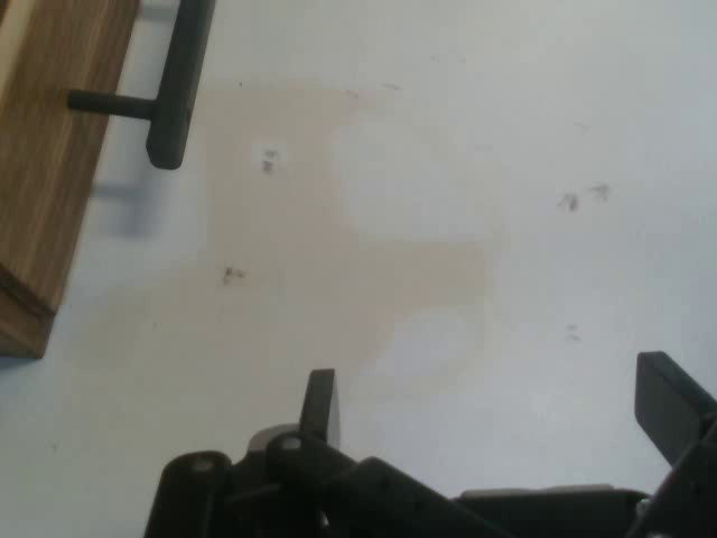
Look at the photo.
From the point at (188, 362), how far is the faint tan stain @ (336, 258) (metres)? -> 0.096 metres
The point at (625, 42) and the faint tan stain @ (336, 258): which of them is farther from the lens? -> the point at (625, 42)
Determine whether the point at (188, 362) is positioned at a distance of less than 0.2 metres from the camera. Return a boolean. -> false
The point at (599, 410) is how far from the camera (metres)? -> 0.355 metres
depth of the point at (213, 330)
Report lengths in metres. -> 0.354 metres
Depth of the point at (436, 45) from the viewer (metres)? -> 0.435 metres
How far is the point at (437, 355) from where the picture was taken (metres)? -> 0.359 metres
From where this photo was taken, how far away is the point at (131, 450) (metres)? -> 0.328 metres
